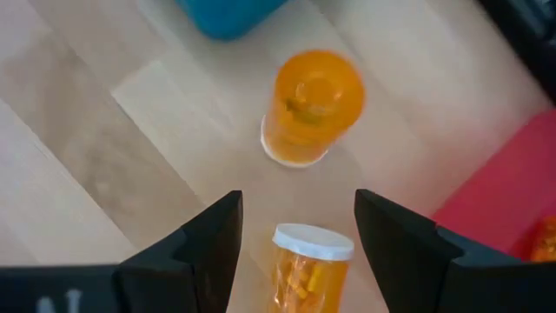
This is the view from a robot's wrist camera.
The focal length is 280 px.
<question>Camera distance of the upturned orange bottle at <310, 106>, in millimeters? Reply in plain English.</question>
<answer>The upturned orange bottle at <310, 106> has a depth from the camera of 117 mm.</answer>
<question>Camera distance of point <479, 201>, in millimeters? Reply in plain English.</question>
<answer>Point <479, 201> has a depth from the camera of 201 mm.</answer>
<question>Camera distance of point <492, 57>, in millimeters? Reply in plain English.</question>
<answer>Point <492, 57> has a depth from the camera of 206 mm.</answer>
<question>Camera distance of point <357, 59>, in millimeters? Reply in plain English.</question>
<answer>Point <357, 59> has a depth from the camera of 195 mm.</answer>
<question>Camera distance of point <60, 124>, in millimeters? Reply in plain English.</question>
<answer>Point <60, 124> has a depth from the camera of 173 mm.</answer>
